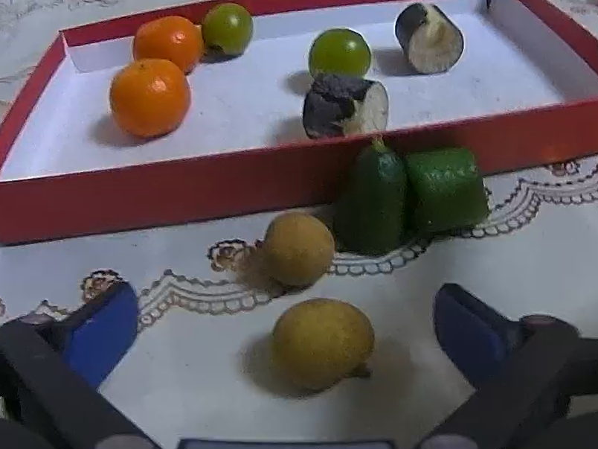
Prompt: Which one is less deep in the scene, the green round fruit at column 227, row 28 or the red tray?
Response: The red tray

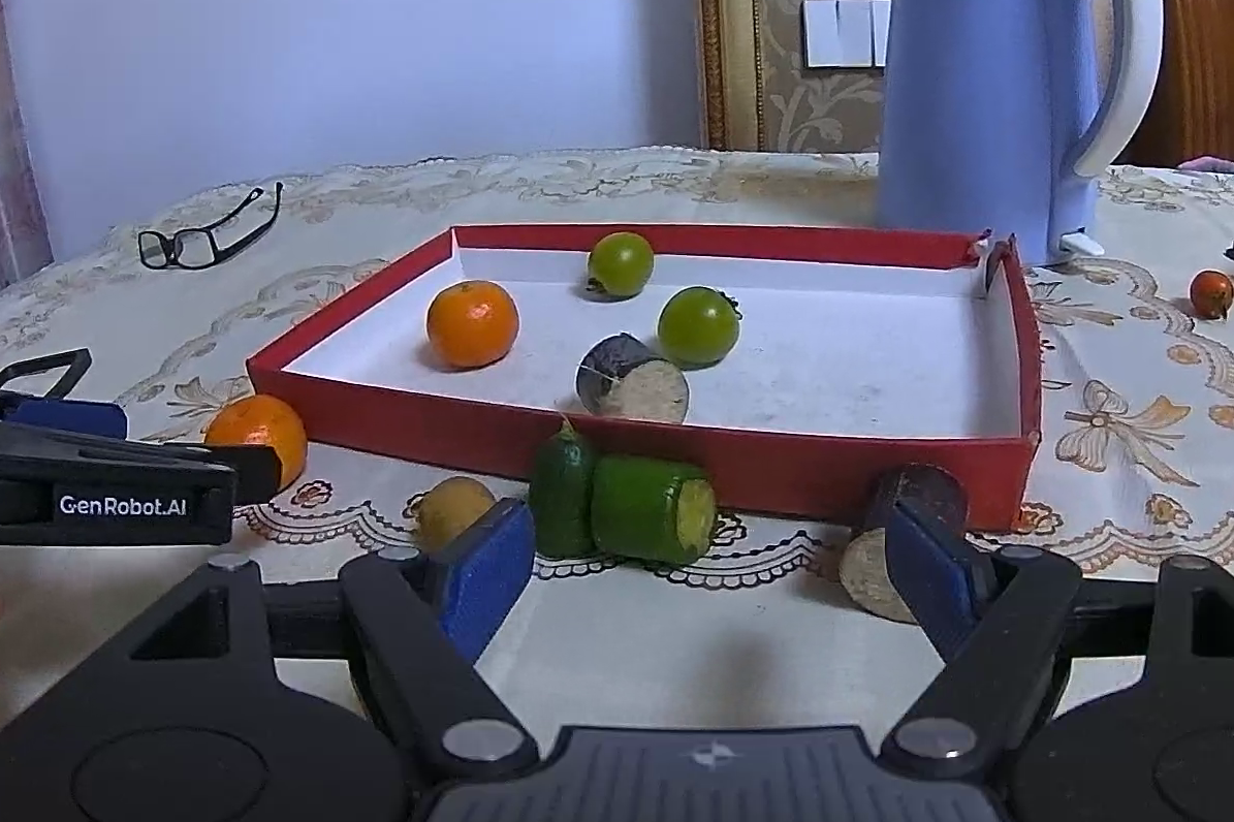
Prompt: Which one is less deep in the scene, the cut cucumber at column 654, row 508 or the green fruit at column 619, row 266?
Response: The cut cucumber

